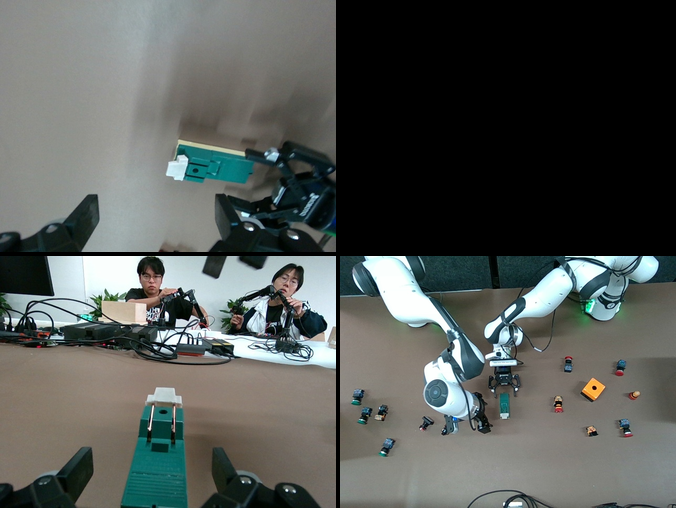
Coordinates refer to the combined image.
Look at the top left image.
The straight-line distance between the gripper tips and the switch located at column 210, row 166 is 0.158 m.
